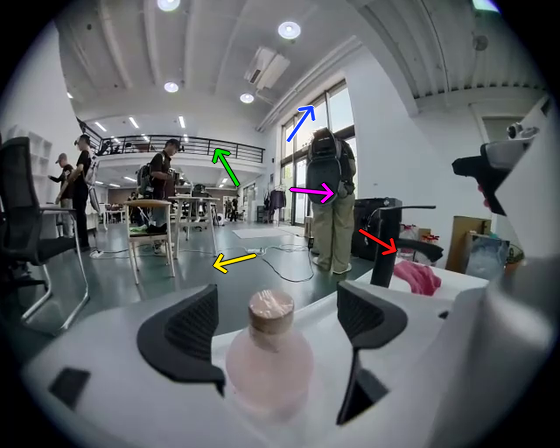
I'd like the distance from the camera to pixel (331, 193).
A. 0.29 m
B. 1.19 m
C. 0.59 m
B.

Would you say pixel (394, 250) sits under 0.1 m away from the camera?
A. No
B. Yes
A.

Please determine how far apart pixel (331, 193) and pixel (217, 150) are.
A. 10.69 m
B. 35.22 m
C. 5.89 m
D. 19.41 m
C.

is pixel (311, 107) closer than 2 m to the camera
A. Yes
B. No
B.

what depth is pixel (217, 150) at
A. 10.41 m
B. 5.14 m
B.

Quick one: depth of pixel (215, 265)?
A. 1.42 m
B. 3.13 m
A.

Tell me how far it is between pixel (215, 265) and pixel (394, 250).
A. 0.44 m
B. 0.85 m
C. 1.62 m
C.

